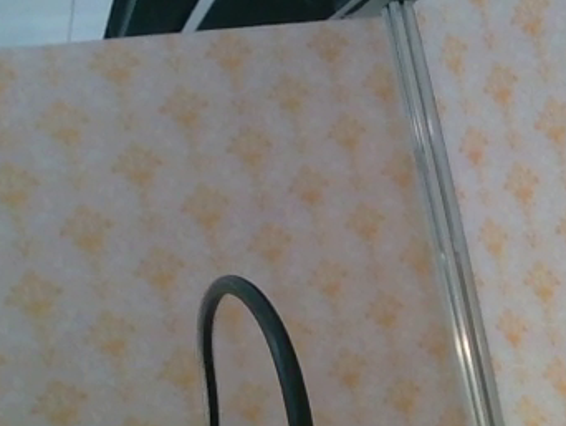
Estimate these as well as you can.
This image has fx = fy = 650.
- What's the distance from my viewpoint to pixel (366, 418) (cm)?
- 85.2cm
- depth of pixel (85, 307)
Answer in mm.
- 743mm
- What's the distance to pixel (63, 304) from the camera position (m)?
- 0.735m
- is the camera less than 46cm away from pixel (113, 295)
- no
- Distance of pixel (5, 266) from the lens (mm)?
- 720mm
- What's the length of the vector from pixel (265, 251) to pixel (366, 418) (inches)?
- 10.4in
